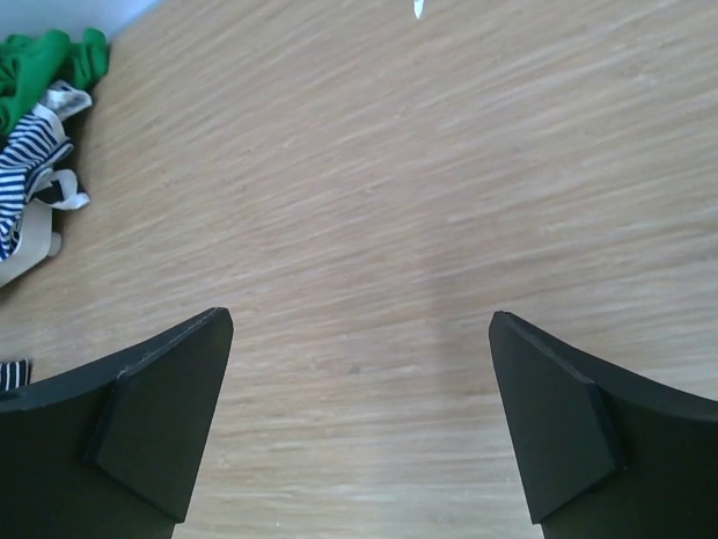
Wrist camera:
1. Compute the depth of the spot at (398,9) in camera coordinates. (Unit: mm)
346 millimeters.
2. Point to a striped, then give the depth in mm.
(22,165), 486 millimeters
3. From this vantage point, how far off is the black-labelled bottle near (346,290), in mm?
No black-labelled bottle in view.
